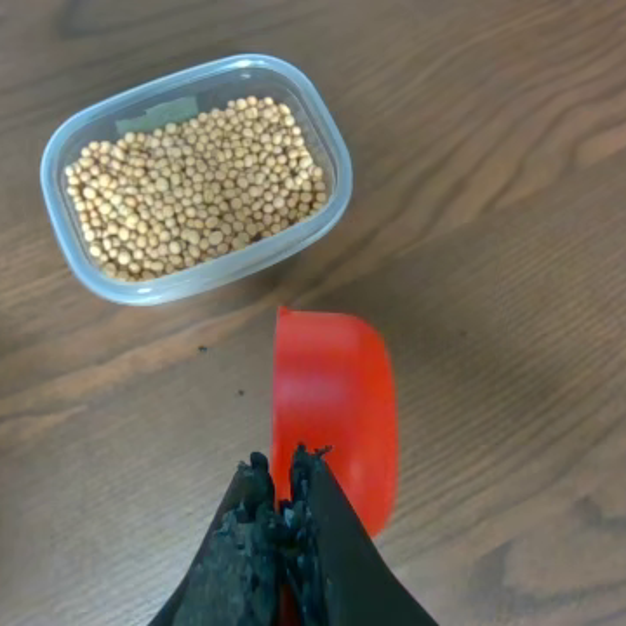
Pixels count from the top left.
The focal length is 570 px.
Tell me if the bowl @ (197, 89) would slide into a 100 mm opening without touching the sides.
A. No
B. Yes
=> A
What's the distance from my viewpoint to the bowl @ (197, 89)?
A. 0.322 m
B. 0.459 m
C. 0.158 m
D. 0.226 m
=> A
